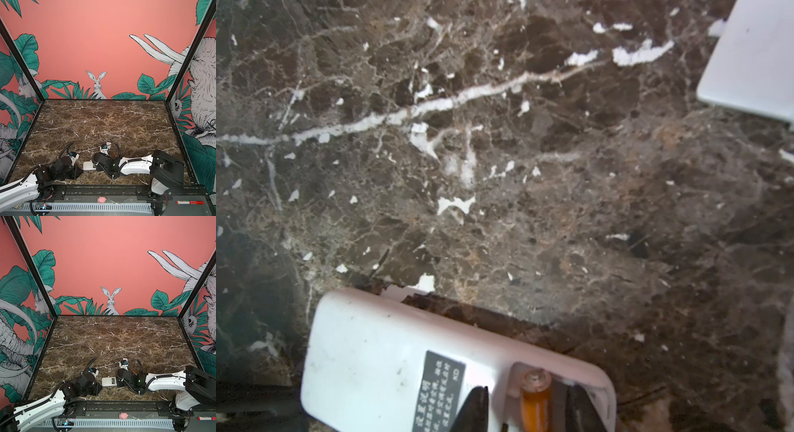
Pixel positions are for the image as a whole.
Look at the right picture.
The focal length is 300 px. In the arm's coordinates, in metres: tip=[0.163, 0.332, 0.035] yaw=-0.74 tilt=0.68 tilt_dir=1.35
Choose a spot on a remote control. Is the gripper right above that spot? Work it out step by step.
Remote control: at (378, 368)
Going straight down, the gripper lands at: (521, 401)
Error right in the image ≈ -0.062 m
Error up in the image ≈ 0.001 m
Image right, in the arm's axes = (cos(yaw), sin(yaw)) = (cos(-0.74), sin(-0.74)) = (0.738, -0.674)
Image up, in the arm's axes = (-sin(yaw), cos(yaw)) = (0.674, 0.738)
Move = error right · image right + error up · image up = -0.062 · (0.738, -0.674) + 0.001 · (0.674, 0.738) = (-0.045, 0.043) m
Goal = tip + move = (0.163, 0.332) + (-0.045, 0.043) = (0.118, 0.375) m
Length of the move = √((-0.045)² + 0.043²) = 0.062 m
Lined up (within 0.02 m)? 0.062 ≥ 0.02, so no
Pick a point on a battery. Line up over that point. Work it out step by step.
Battery: at (535, 418)
Going straight down, the gripper lands at: (521, 401)
Error right in the image ≈ 0.005 m
Error up in the image ≈ -0.004 m
Image right, in the arm's axes = (cos(yaw), sin(yaw)) = (cos(-0.74), sin(-0.74)) = (0.738, -0.674)
Image up, in the arm's axes = (-sin(yaw), cos(yaw)) = (0.674, 0.738)
Move = error right · image right + error up · image up = 0.005 · (0.738, -0.674) + (-0.004) · (0.674, 0.738) = (0.001, -0.006) m
Goal = tip + move = (0.163, 0.332) + (0.001, -0.006) = (0.164, 0.326) m
Length of the move = √(0.001² + (-0.006)²) = 0.006 m
Already lined up (within 0.02 m)? 0.006 < 0.02, so yes
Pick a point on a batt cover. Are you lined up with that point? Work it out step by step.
Batt cover: at (790, 37)
Going straight down, the gripper lands at: (521, 401)
Error right in the image ≈ 0.083 m
Error up in the image ≈ 0.106 m
Image right, in the arm's axes = (cos(yaw), sin(yaw)) = (cos(-0.74), sin(-0.74)) = (0.738, -0.674)
Image up, in the arm's axes = (-sin(yaw), cos(yaw)) = (0.674, 0.738)
Move = error right · image right + error up · image up = 0.083 · (0.738, -0.674) + 0.106 · (0.674, 0.738) = (0.133, 0.022) m
Goal = tip + move = (0.163, 0.332) + (0.133, 0.022) = (0.296, 0.354) m
Length of the move = √(0.133² + 0.022²) = 0.135 m
Lined up (within 0.02 m)? 0.135 ≥ 0.02, so no
